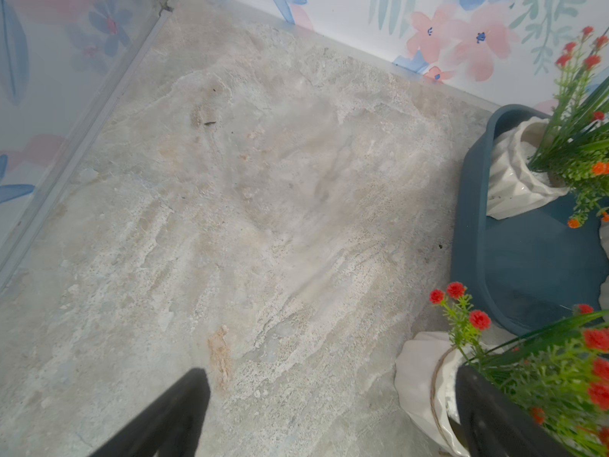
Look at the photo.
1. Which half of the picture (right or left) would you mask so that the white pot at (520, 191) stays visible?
Left.
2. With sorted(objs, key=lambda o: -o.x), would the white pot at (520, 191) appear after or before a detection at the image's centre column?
Before.
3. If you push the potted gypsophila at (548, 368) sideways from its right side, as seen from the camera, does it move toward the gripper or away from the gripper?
Toward the gripper.
